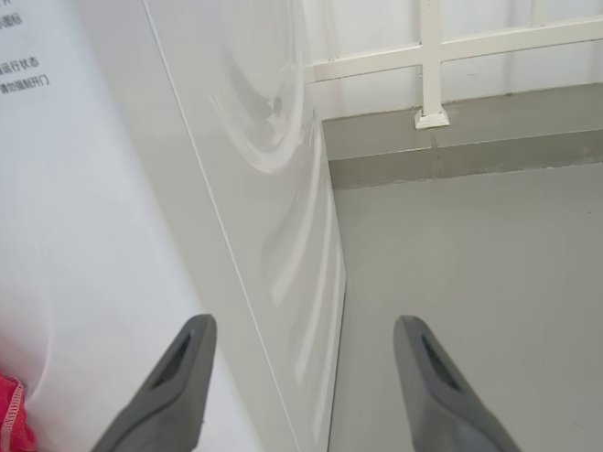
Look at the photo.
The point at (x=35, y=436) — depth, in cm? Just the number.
33.2
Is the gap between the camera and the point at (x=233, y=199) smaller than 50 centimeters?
Yep
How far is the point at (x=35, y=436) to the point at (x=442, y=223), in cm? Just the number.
73.9
